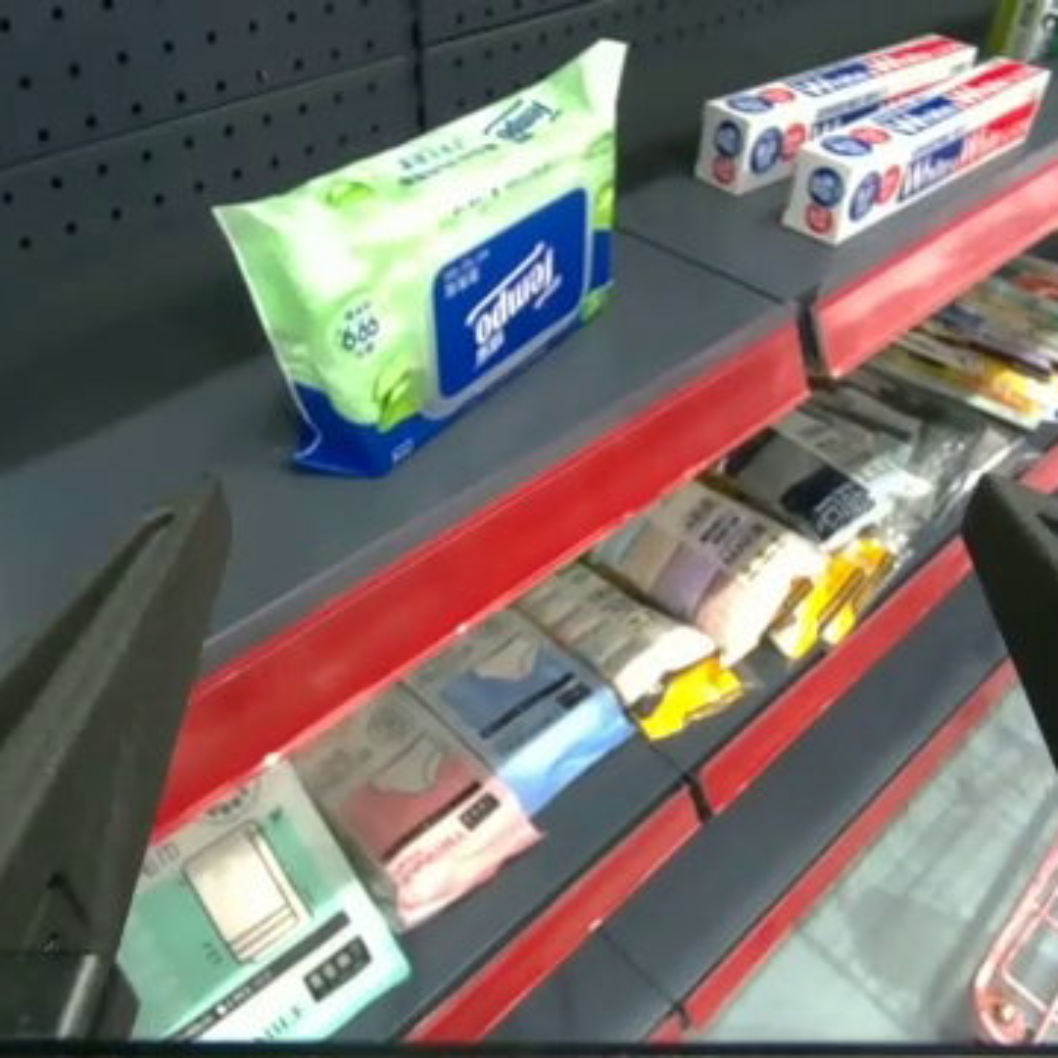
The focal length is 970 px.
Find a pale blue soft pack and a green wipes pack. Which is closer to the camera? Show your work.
Pale blue soft pack: pixel (509, 689), depth ≈ 77.6 cm
Green wipes pack: pixel (424, 263), depth ≈ 33.9 cm
Depths: 33.9 < 77.6
Closer: green wipes pack
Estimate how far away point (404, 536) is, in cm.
35.3
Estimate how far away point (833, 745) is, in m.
1.24
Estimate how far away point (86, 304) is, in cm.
51.2
